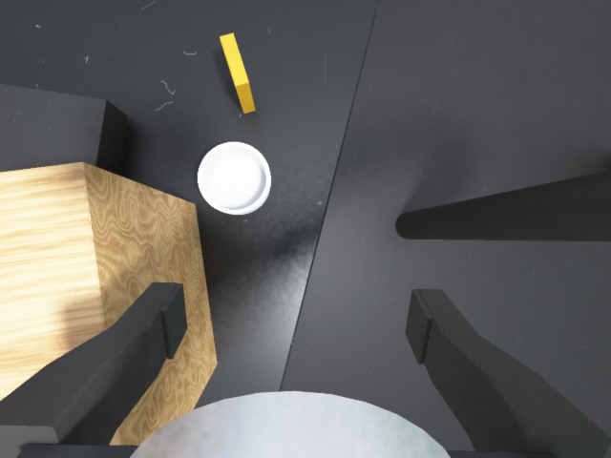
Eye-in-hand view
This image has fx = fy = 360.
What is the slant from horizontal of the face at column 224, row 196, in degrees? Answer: 0 degrees.
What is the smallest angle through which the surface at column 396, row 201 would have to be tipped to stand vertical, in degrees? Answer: 90 degrees.
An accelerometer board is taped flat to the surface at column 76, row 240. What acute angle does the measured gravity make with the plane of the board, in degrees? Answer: 90 degrees.
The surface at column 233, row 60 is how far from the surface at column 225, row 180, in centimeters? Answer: 10.1 centimeters.
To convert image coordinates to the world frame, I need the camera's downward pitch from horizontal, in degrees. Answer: 86 degrees.
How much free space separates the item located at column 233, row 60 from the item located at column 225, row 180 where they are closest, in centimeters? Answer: 3.8 centimeters.
